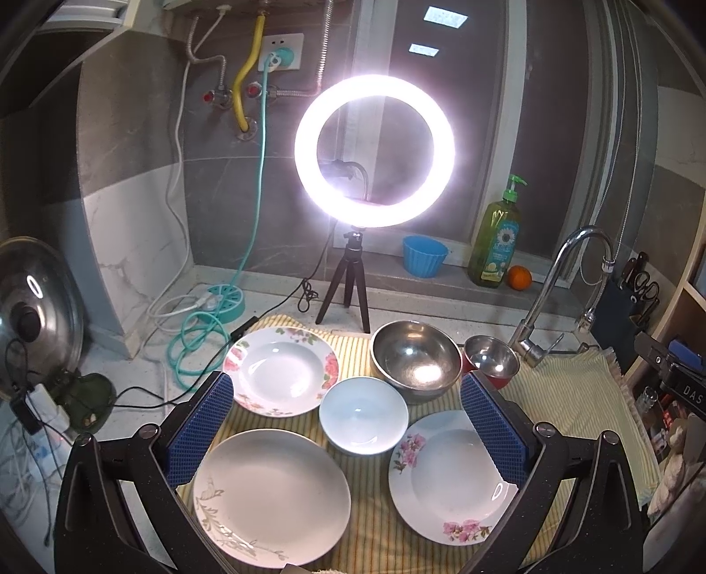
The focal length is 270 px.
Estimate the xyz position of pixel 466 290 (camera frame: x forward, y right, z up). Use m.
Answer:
(0.613, 0.285, 0.007)

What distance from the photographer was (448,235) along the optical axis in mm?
691

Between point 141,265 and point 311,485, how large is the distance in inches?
19.70

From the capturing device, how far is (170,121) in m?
0.40

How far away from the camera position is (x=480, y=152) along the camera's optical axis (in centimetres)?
56.4

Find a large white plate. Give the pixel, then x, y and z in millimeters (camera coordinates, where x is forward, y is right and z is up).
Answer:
(272, 497), at (246, -90, -242)

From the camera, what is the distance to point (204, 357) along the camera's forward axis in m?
0.45

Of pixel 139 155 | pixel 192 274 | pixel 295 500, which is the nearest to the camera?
pixel 295 500

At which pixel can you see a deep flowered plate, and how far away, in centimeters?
(450, 477), 27.9 centimeters

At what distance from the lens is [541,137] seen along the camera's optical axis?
0.51m

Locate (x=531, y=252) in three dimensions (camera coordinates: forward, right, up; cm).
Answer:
(72.0, 58.8, 13.1)

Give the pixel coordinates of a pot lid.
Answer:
(31, 309)

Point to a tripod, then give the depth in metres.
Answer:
(375, 150), 0.564 metres

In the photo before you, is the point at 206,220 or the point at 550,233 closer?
the point at 206,220

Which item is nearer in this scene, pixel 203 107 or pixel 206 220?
pixel 203 107

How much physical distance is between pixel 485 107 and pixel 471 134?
0.09m

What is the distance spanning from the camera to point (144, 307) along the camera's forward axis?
45.4 cm

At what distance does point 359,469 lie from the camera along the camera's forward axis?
294 millimetres

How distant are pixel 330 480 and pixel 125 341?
1.471 feet

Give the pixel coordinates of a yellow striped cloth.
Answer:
(366, 530)

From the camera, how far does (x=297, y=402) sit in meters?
0.36

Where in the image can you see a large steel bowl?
(415,360)

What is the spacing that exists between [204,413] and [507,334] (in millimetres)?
701
